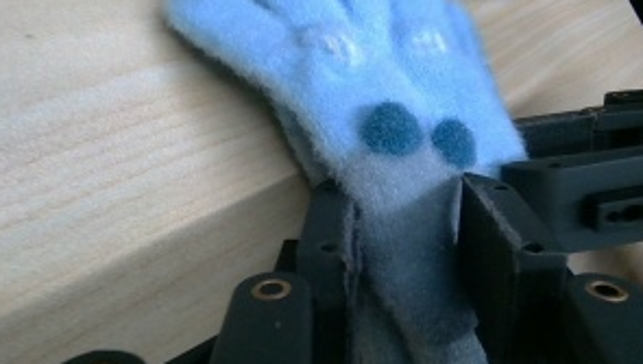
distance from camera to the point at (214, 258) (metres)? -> The point at (214, 258) sits about 0.094 m away.
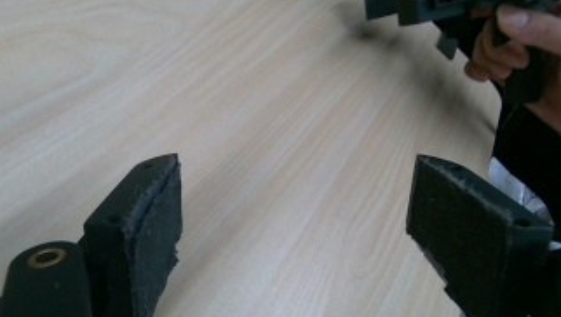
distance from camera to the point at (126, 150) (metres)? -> The point at (126, 150) sits about 0.158 m away.
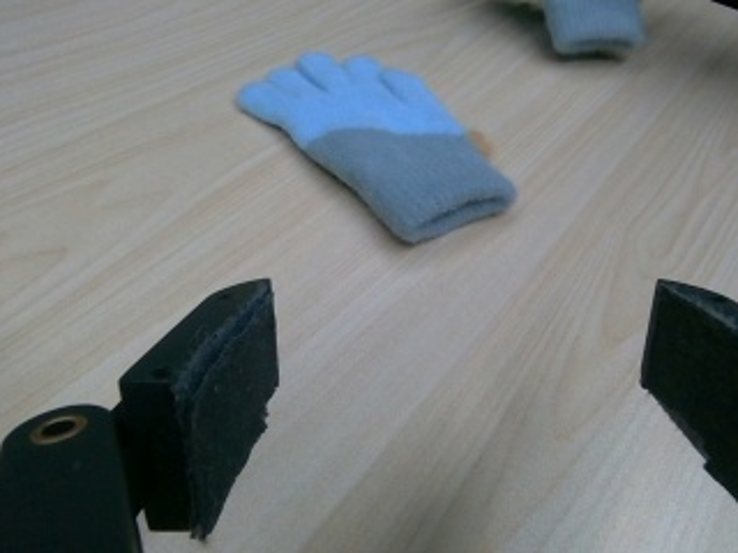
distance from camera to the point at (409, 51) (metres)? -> The point at (409, 51) sits about 0.283 m away.
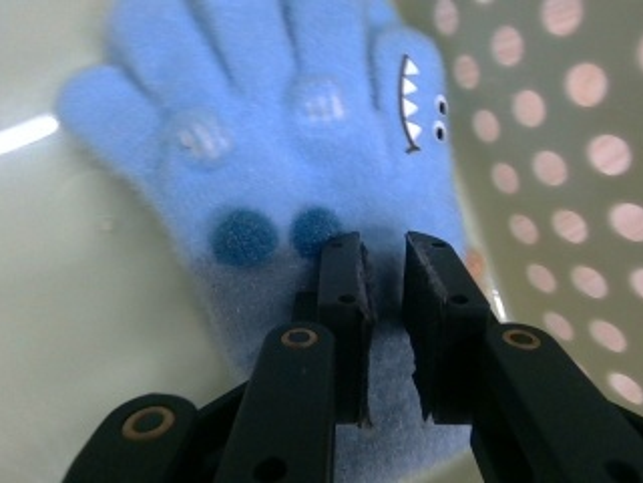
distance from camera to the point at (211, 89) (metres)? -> The point at (211, 89) sits about 0.088 m away.
